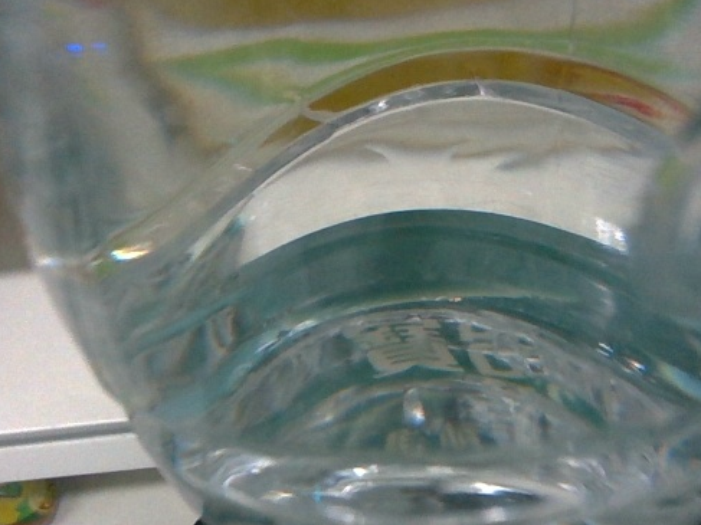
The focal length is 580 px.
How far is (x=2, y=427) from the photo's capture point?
337mm

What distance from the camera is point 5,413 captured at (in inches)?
13.56

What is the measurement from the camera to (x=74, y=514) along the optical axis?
0.579 metres

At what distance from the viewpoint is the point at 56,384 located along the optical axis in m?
0.356

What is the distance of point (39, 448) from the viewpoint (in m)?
0.330
